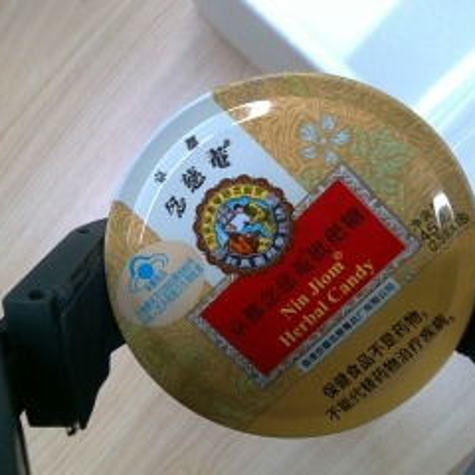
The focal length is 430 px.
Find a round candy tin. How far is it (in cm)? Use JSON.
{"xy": [293, 236], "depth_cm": 7.4}
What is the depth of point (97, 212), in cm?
26.1
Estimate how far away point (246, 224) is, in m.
0.07
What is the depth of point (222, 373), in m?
0.08
